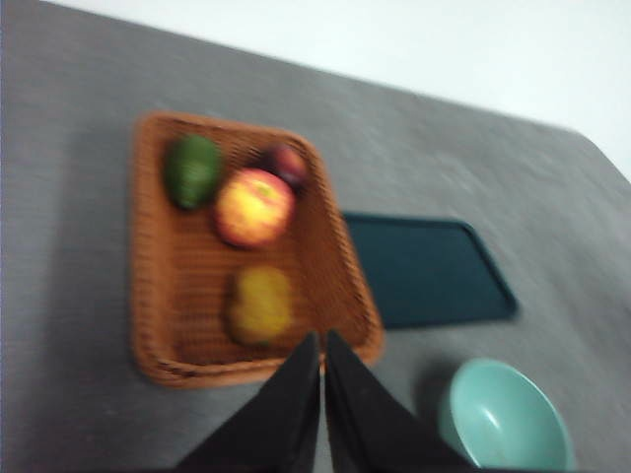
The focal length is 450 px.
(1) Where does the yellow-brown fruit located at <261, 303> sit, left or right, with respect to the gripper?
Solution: Left
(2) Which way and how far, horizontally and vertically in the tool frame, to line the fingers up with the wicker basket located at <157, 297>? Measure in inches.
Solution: Left: 4.9 in / down: 3.5 in
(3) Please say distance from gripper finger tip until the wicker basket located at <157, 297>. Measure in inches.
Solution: About 9.6 in
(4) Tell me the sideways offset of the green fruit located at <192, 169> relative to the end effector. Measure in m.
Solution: Left: 0.124 m
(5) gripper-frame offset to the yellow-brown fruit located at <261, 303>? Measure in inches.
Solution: Left: 2.0 in / down: 4.1 in / forward: 8.4 in
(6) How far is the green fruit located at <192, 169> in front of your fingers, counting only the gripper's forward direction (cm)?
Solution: About 31.2 cm
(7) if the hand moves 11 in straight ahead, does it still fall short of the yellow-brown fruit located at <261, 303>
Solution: No
